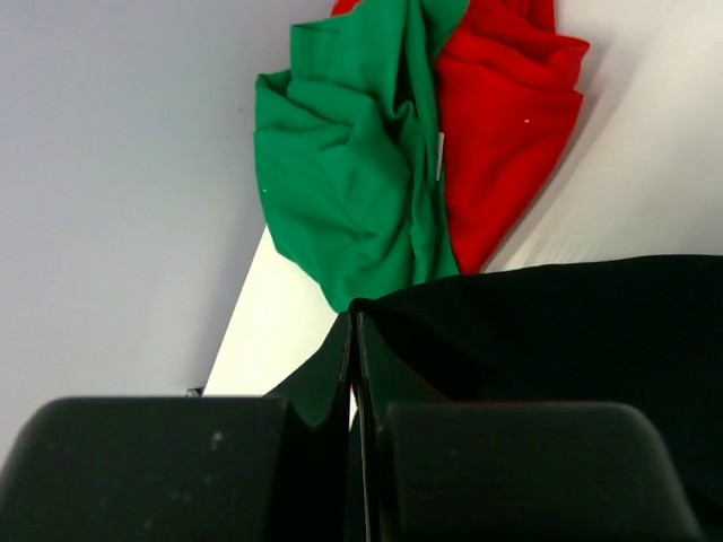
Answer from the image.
| the red t-shirt at 507,124 z distance from camera | 9.4 in. |
| the green t-shirt at 351,171 z distance from camera | 10.3 in. |
| pixel 156,147 z distance from camera | 16.1 in. |
| pixel 207,177 z distance from camera | 18.0 in. |
| pixel 88,272 z distance from camera | 17.4 in. |
